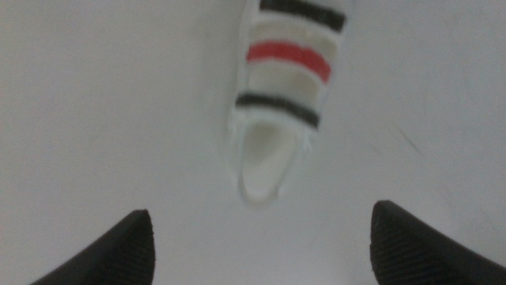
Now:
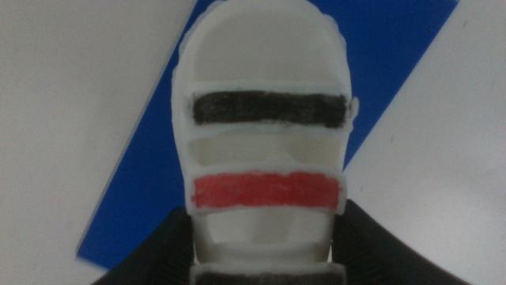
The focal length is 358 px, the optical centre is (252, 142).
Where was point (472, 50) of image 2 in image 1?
out of view
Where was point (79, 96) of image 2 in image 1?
out of view
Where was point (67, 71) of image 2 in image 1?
out of view
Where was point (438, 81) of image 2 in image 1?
out of view
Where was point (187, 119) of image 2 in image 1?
moved
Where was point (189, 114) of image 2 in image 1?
moved
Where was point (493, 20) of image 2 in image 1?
out of view
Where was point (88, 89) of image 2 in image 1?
out of view
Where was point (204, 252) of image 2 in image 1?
moved
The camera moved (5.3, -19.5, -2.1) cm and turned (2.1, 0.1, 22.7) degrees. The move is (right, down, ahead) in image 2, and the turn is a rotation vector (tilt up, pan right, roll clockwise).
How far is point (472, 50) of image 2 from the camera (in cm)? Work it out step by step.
Same point in image 1: out of view, so can't triangulate
Estimated depth ≈ 16.9 cm
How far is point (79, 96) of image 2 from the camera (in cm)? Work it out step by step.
Same point in image 1: out of view, so can't triangulate
Estimated depth ≈ 17.6 cm
